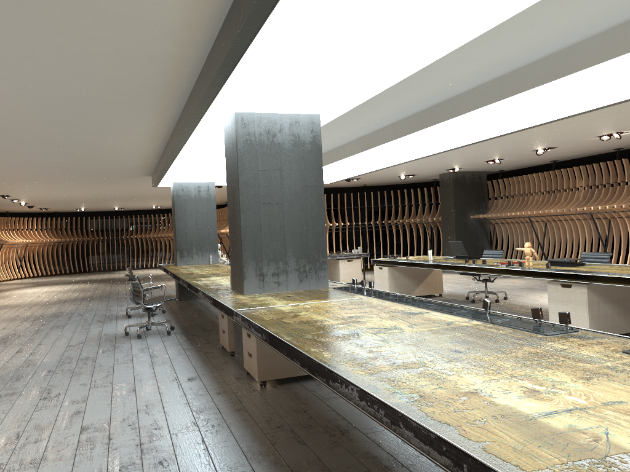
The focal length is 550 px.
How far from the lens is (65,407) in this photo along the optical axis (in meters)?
4.42

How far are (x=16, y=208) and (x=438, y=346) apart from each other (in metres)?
21.3

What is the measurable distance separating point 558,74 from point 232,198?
326 cm

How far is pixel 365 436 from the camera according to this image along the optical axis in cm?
350

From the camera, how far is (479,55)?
468 centimetres

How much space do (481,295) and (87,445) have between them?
797 cm

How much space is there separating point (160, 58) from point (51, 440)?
2933 mm

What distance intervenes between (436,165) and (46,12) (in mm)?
10751

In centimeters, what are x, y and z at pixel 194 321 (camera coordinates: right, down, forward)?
(-190, 151, 863)

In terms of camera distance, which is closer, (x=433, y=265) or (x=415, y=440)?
(x=415, y=440)

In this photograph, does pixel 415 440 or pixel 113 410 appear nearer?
pixel 415 440

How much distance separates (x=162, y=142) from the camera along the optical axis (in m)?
8.13

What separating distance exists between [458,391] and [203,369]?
4.01 metres

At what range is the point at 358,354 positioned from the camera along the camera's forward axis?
8.31 feet

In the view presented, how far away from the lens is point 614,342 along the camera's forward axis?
2527mm

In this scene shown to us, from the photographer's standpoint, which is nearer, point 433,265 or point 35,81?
point 35,81

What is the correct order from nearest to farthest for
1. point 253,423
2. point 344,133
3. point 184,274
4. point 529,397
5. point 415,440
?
point 415,440
point 529,397
point 253,423
point 344,133
point 184,274

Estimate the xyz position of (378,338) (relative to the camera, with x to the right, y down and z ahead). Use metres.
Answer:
(0.34, 0.59, 2.90)

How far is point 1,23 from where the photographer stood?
11.6 ft

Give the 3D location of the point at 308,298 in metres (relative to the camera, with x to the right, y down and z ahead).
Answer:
(-0.06, 0.63, 4.80)

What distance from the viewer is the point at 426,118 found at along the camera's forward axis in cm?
670

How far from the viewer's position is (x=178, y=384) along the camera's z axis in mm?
4962

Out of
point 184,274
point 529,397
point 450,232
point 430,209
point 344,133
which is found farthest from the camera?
point 430,209
